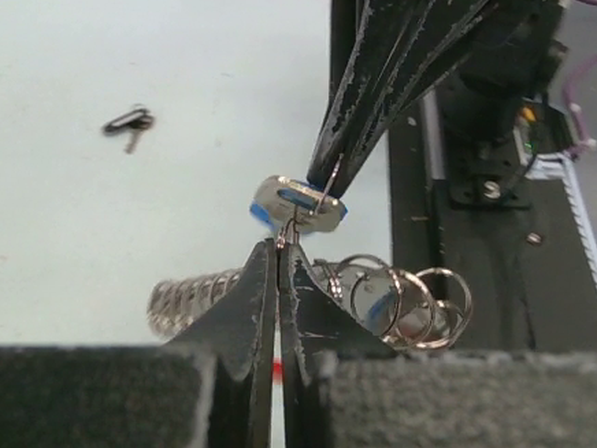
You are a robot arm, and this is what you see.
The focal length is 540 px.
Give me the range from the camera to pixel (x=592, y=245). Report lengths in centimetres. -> Approximately 44.8 centimetres.
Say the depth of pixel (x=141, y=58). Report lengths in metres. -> Approximately 0.597 metres.
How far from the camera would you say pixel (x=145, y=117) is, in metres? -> Approximately 0.532 metres.
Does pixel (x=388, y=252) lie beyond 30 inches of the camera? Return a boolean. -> False
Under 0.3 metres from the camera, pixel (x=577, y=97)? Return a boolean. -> False
